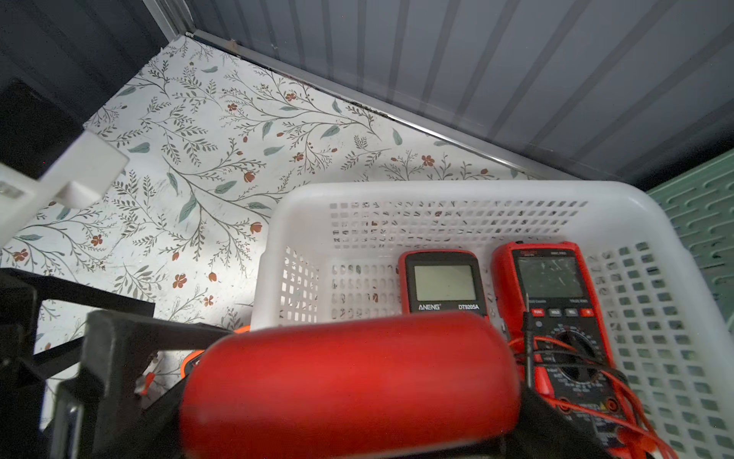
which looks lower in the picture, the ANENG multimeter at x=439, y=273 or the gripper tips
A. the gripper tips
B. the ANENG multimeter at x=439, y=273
A.

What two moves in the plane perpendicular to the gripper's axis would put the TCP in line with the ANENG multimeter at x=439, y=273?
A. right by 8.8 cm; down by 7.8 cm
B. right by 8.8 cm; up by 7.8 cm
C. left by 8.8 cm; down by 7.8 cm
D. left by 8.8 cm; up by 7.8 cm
A.

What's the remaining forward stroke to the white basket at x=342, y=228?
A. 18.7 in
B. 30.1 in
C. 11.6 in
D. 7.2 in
D.

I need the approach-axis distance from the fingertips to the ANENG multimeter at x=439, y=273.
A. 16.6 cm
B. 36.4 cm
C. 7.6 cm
A.

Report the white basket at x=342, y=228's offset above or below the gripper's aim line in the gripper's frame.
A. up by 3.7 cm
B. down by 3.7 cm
B.

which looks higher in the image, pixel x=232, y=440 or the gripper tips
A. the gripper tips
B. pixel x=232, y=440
A.

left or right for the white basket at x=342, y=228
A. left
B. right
A.

